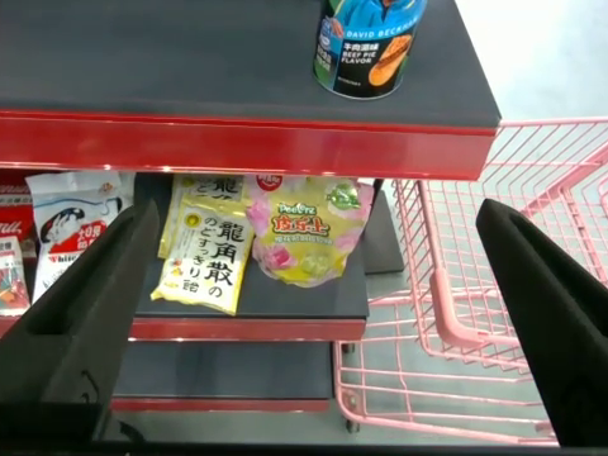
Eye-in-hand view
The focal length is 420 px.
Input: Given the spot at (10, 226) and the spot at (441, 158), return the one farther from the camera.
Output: It's the spot at (10, 226).
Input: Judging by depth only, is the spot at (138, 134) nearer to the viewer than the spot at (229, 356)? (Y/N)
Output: Y
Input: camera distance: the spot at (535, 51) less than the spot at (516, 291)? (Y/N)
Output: N
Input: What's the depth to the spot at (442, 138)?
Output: The camera is 29.7 cm from the spot at (442, 138).
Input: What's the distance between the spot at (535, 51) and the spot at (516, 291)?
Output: Estimated: 248.3 cm.
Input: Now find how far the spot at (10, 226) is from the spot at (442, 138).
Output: 64.7 cm or so.
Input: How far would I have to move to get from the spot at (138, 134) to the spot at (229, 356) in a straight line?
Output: Estimated: 82.6 cm.
